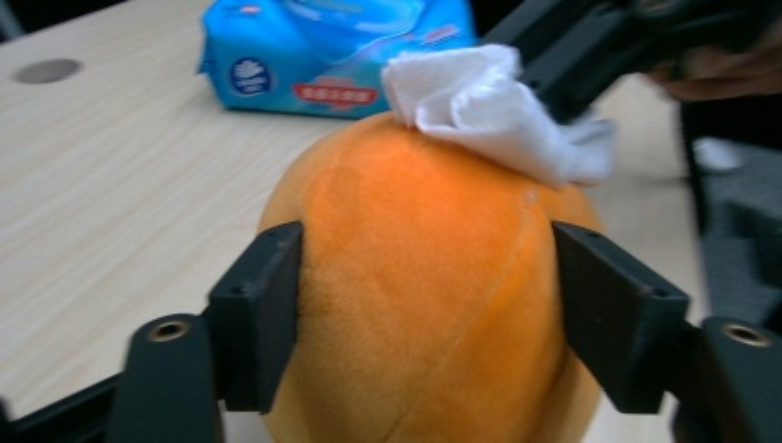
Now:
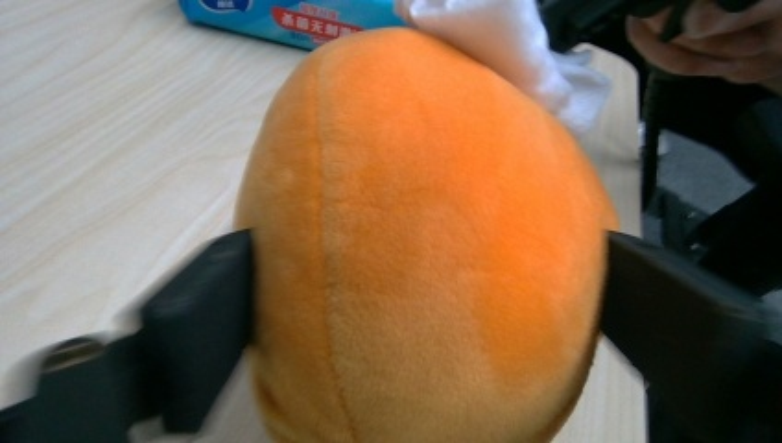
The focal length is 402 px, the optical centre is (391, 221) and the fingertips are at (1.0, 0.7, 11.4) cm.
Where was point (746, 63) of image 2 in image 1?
[771, 77]
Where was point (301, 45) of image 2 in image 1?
[322, 113]
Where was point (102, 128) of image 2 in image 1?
[149, 210]
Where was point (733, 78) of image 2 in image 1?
[763, 90]
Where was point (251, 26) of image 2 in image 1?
[277, 104]
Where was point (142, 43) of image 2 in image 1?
[185, 132]
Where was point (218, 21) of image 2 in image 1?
[248, 103]
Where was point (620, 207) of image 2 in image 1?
[663, 231]
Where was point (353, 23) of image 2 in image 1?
[367, 86]
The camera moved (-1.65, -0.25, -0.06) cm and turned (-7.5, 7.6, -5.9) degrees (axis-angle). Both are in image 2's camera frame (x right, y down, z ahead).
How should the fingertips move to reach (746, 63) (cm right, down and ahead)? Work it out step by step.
In image 1: (771, 77)
Lens distortion: small
With the camera's turn undone = (771, 77) rotated by (7.5, -7.6, 5.9) degrees = (709, 70)
Parallax in x = 709 - 746 = -37 px
Pixels from centre = 709 - 391 = 318 px
Depth = (focal length * move right - pixels from centre * move ahead) / parallax = (402 * (-1.65) - 318 * (-0.06)) / (-37) = (-663.3 - (-19.08)) / (-37) = -644.22 / (-37) = 17.4 cm
Right of the camera = (x - centre x) * depth / focal length = (746 - 391) * 17.4 / 402 = 15.4 cm
Down from the camera = (y - centre y) * depth / focal length = (63 - 221) * 17.4 / 402 = -6.8 cm
Offset = (right, down, depth) - fingertips = (15.4, -6.8, 17.4) - (1.0, 0.7, 11.4) = (14.4, -7.5, 6.0) cm
Between the fingers? no
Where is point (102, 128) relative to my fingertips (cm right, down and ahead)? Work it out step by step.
In image 1: (149, 210)
Lens distortion: small
With the camera's turn undone = (149, 210) rotated by (7.5, -7.6, 5.9) degrees = (70, 122)
Parallax in x = 70 - 102 = -32 px
Pixels from centre = 70 - 391 = -321 px
Depth = (focal length * move right - pixels from centre * move ahead) / parallax = (402 * (-1.65) - (-321) * (-0.06)) / (-32) = (-663.3 - 19.26) / (-32) = -682.56 / (-32) = 21.3 cm
Right of the camera ≈ -15.5 cm
Down from the camera ≈ -5.0 cm
Offset = (right, down, depth) - fingertips = (-15.5, -5.0, 21.3) - (1.0, 0.7, 11.4) = (-16.5, -5.7, 9.9) cm
Between the fingers? no
